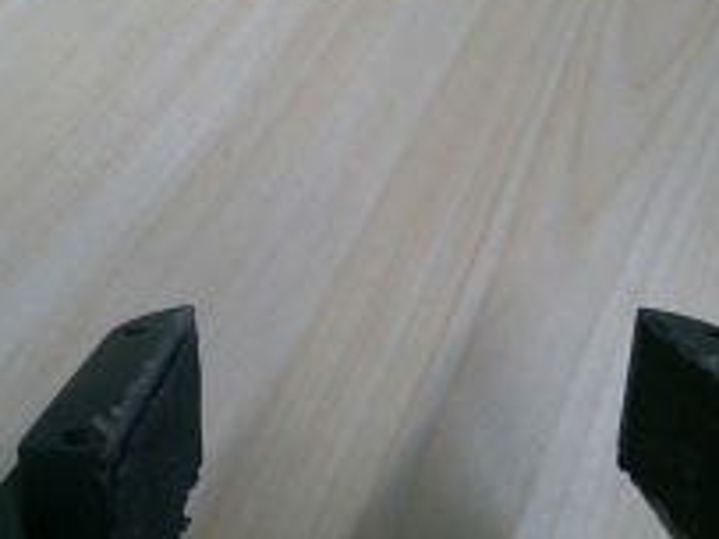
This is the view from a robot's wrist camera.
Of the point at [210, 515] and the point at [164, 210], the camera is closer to the point at [210, 515].
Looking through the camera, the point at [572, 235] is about 5.9 inches away.
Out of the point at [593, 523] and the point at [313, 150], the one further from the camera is the point at [313, 150].
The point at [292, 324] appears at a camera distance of 5.2 inches.
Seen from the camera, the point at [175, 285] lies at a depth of 5.1 inches.
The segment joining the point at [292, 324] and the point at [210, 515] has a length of 1.4 inches.
